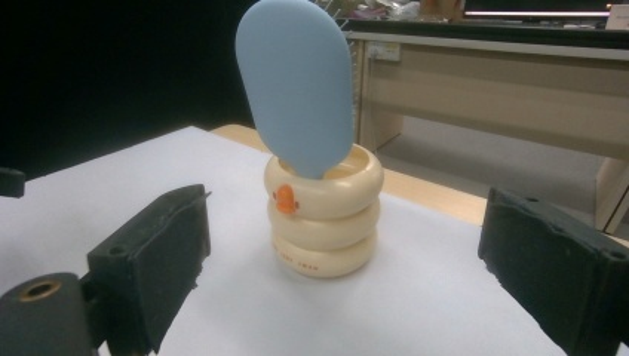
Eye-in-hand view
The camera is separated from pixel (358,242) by 28.0 cm.
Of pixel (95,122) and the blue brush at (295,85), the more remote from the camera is pixel (95,122).
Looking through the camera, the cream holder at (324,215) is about 25.1 cm away.
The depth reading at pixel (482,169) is 185.9 cm.
